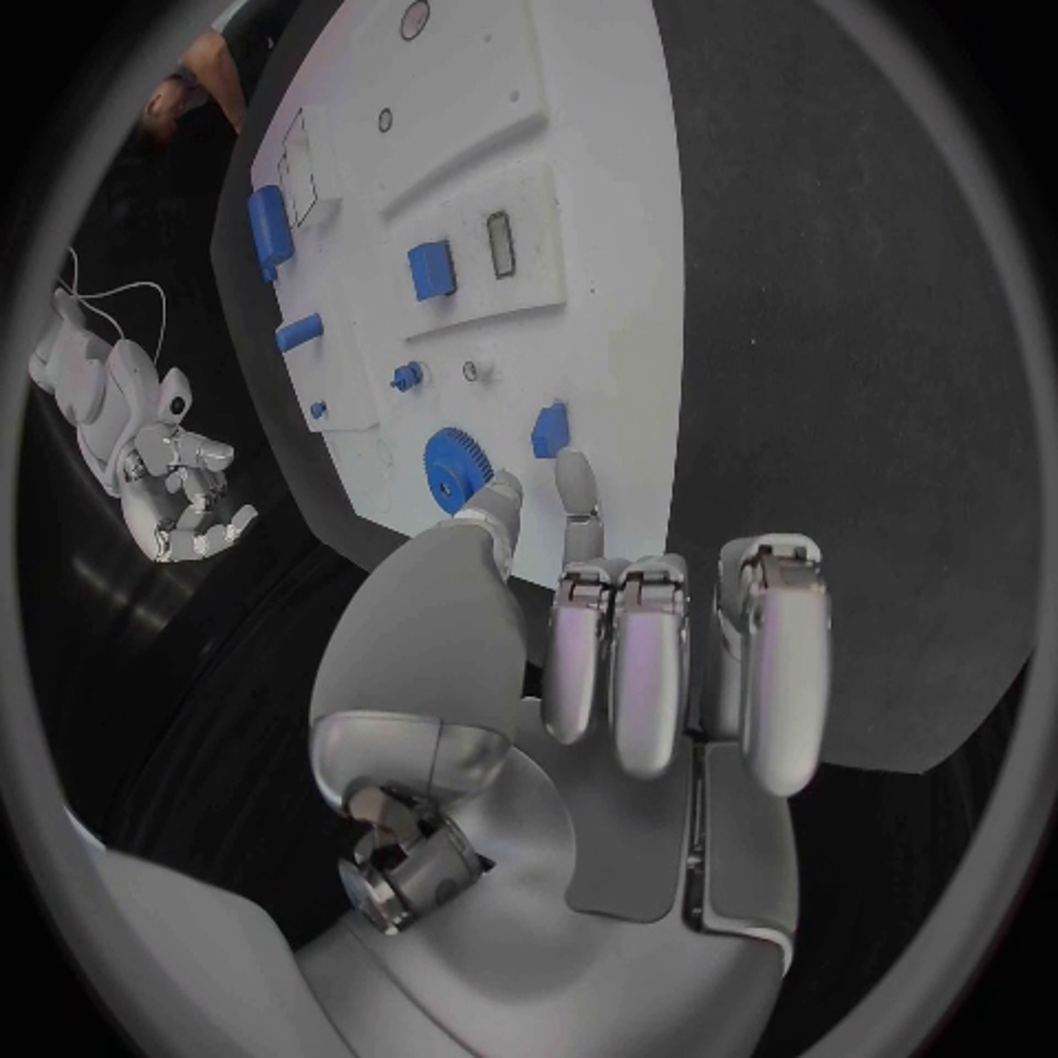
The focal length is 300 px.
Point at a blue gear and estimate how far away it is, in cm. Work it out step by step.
Position in the image: (457, 463)
Opposite edges: (431, 486), (478, 443)
Apparent size = sqrt((478 - 431)^2 + (486 - 443)^2) = 64 px
Physical size: about 4.2 cm
Distance from the camera = focal length * physical size / apparent size = 300 * 4.2 / 64 = 19.7 cm
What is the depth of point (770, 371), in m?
0.092
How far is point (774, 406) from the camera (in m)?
0.097
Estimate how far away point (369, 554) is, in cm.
39.2
